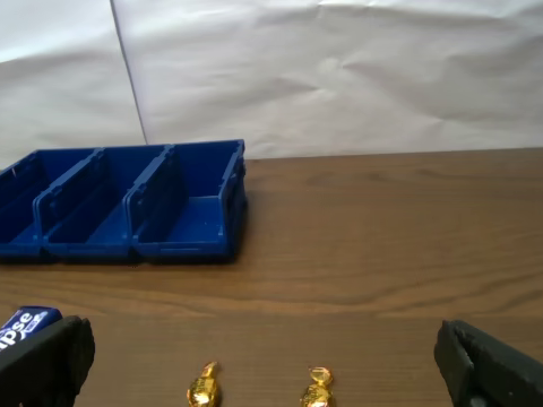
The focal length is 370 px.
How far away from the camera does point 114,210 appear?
499 mm

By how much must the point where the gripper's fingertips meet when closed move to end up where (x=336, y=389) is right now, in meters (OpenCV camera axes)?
(0.046, 0.099, 0.159)

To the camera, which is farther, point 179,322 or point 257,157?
point 257,157

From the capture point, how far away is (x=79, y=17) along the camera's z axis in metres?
0.531

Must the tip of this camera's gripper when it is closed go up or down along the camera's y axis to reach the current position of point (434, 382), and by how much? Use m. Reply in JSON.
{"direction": "down", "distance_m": 0.094}

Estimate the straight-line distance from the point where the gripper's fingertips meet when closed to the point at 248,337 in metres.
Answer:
0.220

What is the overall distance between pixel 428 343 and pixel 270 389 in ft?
0.415

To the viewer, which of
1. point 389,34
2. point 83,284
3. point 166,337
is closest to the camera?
point 166,337

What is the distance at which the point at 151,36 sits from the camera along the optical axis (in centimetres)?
53.6

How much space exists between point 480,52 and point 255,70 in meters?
0.312

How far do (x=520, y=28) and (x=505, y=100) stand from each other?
0.094m

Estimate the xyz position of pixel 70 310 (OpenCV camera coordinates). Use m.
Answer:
(-0.191, 0.102, 0.347)

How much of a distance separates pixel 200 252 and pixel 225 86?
297 mm

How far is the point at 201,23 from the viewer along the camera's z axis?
0.521 meters

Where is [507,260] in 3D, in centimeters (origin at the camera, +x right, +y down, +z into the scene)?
(22.9, 5.6, 35.9)

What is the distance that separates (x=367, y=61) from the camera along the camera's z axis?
0.527 metres

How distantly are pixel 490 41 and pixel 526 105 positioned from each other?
114 millimetres

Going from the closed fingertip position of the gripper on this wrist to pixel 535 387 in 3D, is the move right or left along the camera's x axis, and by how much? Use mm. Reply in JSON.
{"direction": "right", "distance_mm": 48}

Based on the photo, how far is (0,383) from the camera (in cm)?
6.6

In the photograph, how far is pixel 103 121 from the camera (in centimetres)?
60.7

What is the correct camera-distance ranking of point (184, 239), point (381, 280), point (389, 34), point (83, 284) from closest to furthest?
point (381, 280) → point (83, 284) → point (184, 239) → point (389, 34)

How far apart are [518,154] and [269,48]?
403 mm

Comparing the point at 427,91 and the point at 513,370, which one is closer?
the point at 513,370

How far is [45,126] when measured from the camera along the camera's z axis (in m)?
0.622

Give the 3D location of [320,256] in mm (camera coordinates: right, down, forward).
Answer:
(51, 55, 389)

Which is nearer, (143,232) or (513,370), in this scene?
(513,370)

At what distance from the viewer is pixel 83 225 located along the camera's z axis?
43.7cm
